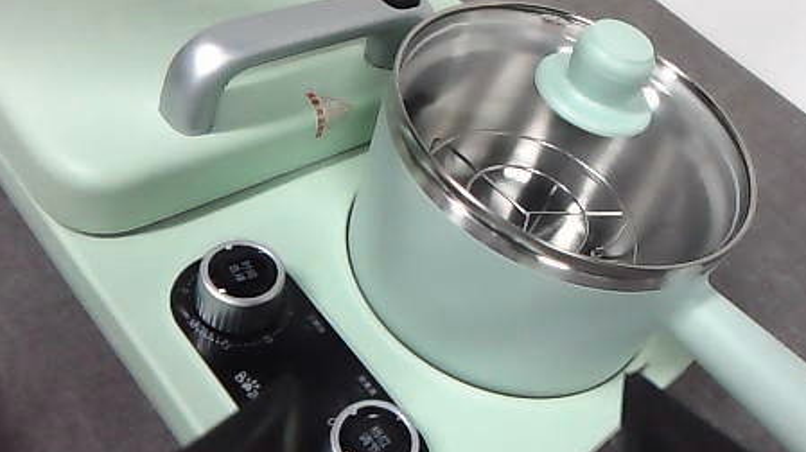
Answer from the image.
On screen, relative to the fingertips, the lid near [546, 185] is higher.
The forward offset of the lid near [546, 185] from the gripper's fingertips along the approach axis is 10.2 inches.
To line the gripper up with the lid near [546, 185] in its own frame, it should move 1.6 inches right and 2.2 inches down.
